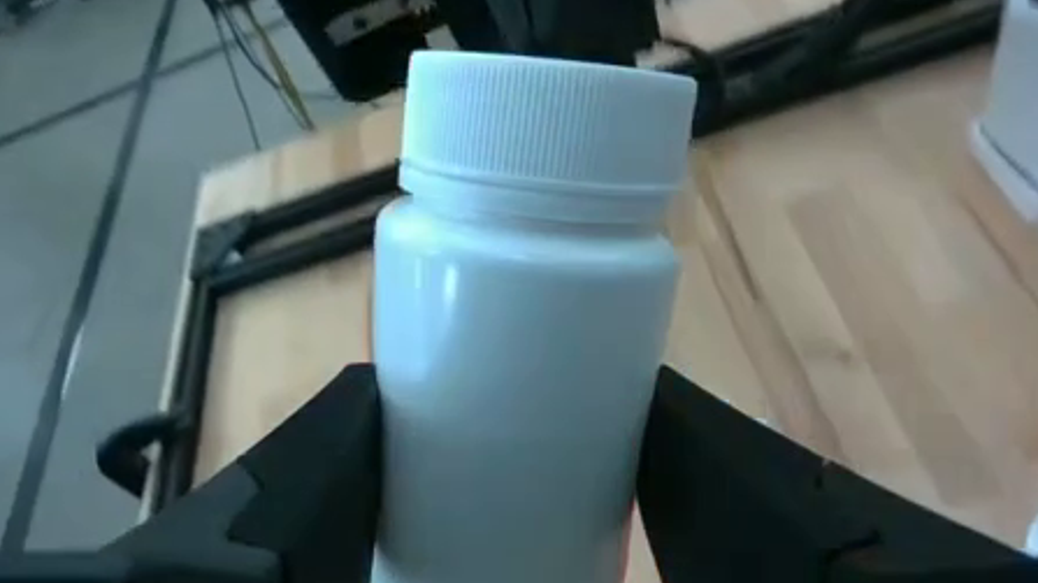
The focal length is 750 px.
Measure the cap for me, longest side.
Options: 5cm | 8cm | 3cm | 12cm
=> 3cm
